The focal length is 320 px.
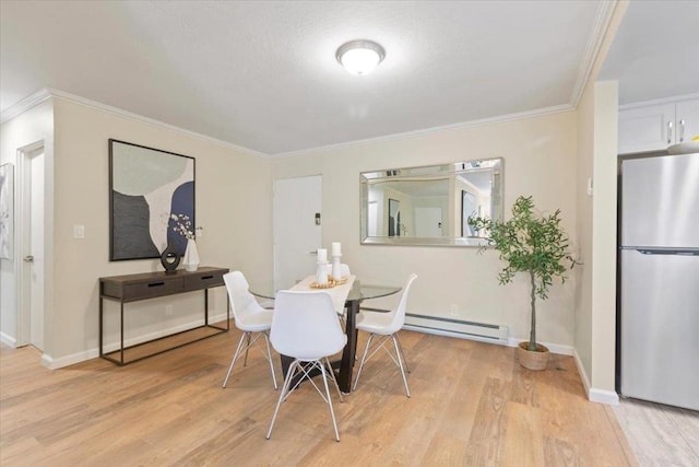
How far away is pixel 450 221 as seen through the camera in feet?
11.9

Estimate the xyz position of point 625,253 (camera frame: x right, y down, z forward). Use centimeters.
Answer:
(187, 13, 220)

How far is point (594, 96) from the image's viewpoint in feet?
7.37

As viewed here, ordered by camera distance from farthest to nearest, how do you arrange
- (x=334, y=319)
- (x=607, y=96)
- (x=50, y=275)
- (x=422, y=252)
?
(x=422, y=252) > (x=50, y=275) > (x=607, y=96) > (x=334, y=319)

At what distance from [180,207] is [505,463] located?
3701 millimetres

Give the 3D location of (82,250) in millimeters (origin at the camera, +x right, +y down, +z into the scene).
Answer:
(-2430, 159, 2947)

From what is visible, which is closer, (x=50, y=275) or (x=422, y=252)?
(x=50, y=275)

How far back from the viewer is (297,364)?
2227 millimetres

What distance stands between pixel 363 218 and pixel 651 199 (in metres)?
2.75

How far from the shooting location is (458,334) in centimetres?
354

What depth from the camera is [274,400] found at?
229cm

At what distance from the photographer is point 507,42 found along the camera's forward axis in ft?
6.67

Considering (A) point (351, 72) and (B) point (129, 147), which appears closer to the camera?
(A) point (351, 72)

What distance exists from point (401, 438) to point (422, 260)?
7.16ft

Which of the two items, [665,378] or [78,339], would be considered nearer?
[665,378]

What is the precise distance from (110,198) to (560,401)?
4.15 metres

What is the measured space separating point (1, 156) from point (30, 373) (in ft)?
7.98

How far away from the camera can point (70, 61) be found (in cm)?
229

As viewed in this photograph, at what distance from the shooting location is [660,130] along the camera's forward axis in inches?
97.3

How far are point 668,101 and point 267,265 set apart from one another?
4.66 m

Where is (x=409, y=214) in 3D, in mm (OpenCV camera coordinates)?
(715, -223, 3889)

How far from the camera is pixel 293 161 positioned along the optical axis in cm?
479

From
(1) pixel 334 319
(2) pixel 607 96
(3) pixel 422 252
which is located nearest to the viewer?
(1) pixel 334 319
